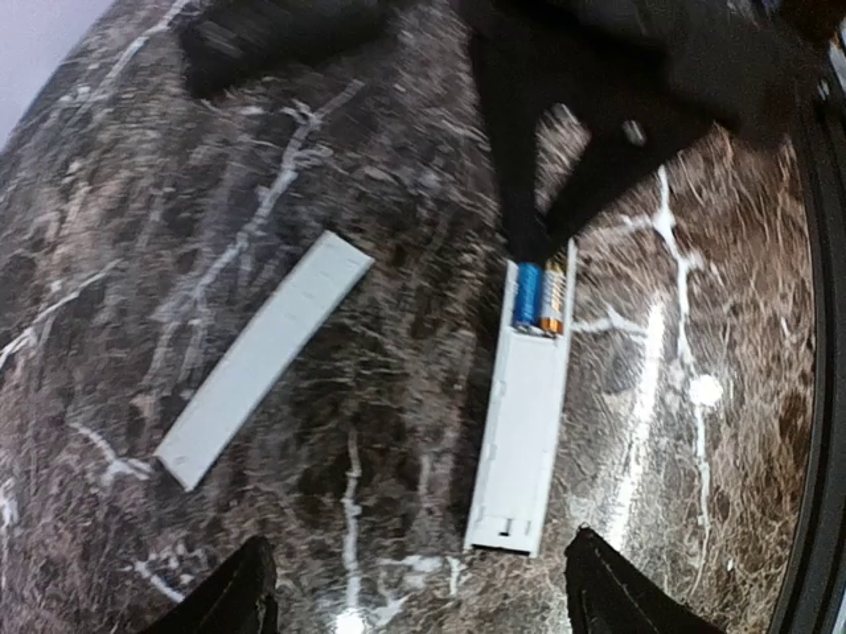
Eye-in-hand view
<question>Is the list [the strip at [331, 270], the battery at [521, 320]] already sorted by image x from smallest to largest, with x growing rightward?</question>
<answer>yes</answer>
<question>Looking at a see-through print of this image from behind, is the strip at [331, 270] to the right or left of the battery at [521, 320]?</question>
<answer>right</answer>
